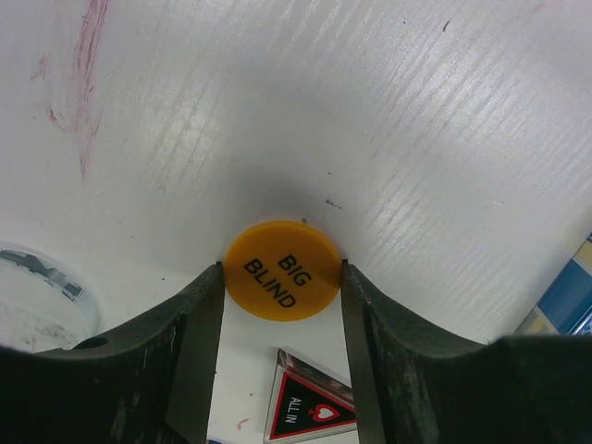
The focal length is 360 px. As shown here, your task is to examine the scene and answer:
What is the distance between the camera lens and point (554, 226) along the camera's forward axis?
13.8cm

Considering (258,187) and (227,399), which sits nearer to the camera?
(258,187)

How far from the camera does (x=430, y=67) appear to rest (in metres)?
0.11

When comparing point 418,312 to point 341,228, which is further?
point 418,312

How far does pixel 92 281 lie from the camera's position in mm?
154

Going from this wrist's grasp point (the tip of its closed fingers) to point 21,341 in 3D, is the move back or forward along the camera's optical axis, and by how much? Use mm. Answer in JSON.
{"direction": "forward", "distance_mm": 20}

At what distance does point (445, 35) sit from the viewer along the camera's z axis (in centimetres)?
10.7

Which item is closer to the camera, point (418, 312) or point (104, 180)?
point (104, 180)

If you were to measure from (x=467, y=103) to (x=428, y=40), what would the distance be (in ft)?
0.08

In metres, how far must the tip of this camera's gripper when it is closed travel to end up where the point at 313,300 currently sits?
0.02

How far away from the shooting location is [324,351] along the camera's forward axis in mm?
174

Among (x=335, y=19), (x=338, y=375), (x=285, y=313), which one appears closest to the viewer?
(x=335, y=19)

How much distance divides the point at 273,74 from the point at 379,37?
0.03 meters

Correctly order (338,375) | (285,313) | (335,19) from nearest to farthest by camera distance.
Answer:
(335,19), (285,313), (338,375)

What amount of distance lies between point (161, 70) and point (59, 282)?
0.10 meters

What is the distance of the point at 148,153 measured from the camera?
12.6cm

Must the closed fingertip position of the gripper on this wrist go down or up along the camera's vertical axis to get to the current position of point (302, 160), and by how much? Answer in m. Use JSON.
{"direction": "up", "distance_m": 0.042}

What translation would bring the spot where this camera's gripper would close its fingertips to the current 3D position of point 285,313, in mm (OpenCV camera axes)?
(1, 18, 3)

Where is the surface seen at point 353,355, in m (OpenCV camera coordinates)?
(0.016, 0.038, 0.104)

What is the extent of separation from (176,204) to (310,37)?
75mm

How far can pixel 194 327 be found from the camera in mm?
96

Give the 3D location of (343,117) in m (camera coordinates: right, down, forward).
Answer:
(0.015, -0.035, 0.119)

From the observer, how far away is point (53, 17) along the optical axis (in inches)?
4.18

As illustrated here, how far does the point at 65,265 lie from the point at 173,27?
4.17 inches

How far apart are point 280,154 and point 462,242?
0.08m

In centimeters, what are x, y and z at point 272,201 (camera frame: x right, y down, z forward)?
(-1.0, -0.8, 13.5)

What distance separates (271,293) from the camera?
0.15 meters
